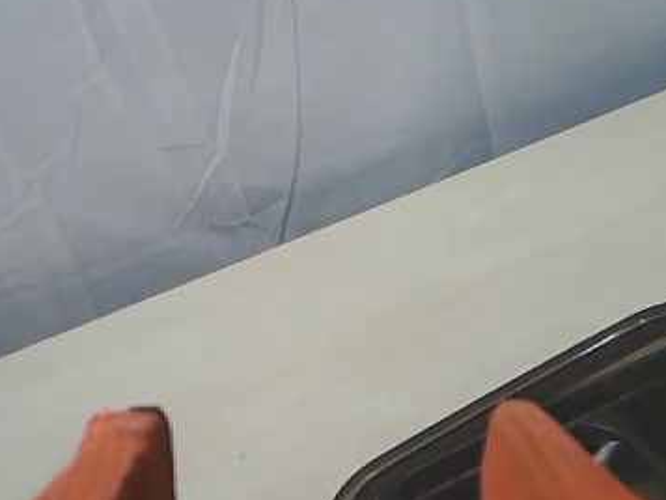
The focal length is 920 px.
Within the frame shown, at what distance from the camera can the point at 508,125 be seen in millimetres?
882

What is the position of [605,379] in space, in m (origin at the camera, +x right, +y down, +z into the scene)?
(0.128, 0.061, 0.436)

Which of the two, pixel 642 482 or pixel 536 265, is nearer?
pixel 642 482

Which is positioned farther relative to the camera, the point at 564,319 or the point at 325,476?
the point at 564,319

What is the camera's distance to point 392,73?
82.1 centimetres

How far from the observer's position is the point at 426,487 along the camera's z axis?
1.372 ft

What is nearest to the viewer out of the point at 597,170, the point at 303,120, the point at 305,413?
the point at 305,413

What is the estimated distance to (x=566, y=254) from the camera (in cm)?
65.5

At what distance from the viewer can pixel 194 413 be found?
602 millimetres

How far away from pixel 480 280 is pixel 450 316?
0.045 meters

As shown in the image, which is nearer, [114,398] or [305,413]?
[305,413]

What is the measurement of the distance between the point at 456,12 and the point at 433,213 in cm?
19.3

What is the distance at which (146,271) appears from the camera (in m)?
0.820

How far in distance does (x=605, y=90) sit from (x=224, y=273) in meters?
0.419

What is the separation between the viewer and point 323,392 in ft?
1.928

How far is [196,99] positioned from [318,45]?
0.114 meters

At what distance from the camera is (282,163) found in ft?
2.694

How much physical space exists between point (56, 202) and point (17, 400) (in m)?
0.178

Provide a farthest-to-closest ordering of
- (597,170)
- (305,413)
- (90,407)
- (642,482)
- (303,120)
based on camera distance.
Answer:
(303,120) > (597,170) > (90,407) > (305,413) > (642,482)

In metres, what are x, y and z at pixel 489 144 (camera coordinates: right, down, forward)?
(0.151, -0.102, 0.884)

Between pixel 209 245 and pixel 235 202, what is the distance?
0.047 meters

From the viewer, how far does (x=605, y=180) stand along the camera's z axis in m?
0.733

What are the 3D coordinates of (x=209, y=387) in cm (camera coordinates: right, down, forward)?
(-8.3, 9.3, 62.2)
